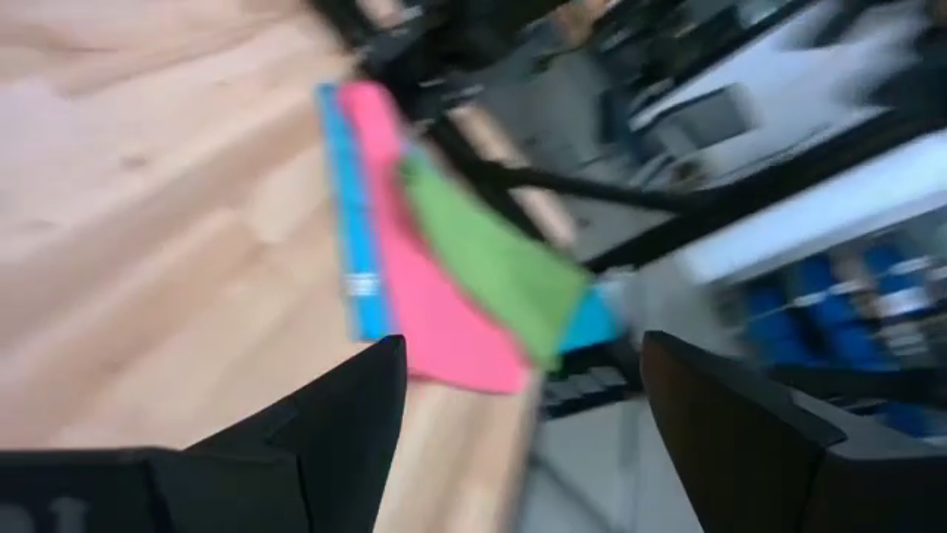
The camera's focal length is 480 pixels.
Q1. Give the along-axis distance from the fingertip plane to the cloth near (462, 348). Use centimetres.
A1. about 34.1 cm

Q2. The gripper needs to line up with the cloth near (462, 348); what side-to-side move does that take, in centimetres?
A2. 2.7 cm to the left

